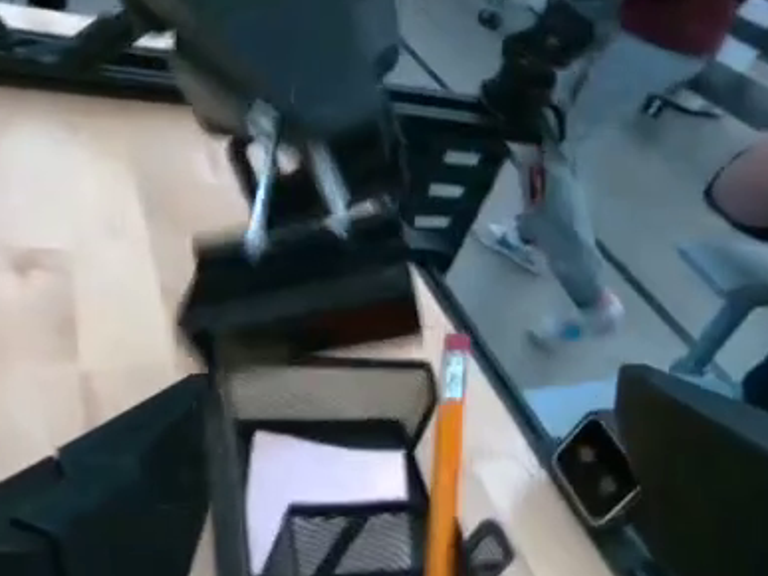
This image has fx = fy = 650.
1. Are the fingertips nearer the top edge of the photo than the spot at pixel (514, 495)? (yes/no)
Yes.
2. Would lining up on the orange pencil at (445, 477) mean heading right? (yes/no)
yes
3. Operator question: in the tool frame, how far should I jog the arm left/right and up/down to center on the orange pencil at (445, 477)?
The gripper should go 0.6 in right and 2.6 in down.
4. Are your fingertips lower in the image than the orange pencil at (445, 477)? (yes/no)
No.
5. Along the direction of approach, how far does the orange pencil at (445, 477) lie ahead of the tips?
Something like 2.4 in.
